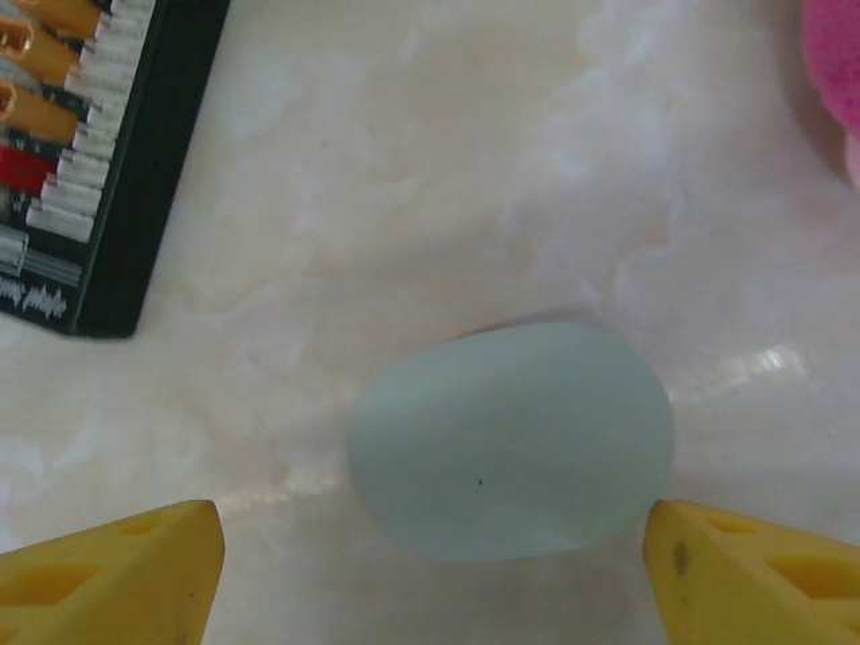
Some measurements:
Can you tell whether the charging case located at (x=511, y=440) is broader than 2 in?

No.

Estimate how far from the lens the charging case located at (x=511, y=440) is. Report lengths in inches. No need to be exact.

4

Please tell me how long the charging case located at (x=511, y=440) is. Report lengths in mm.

59

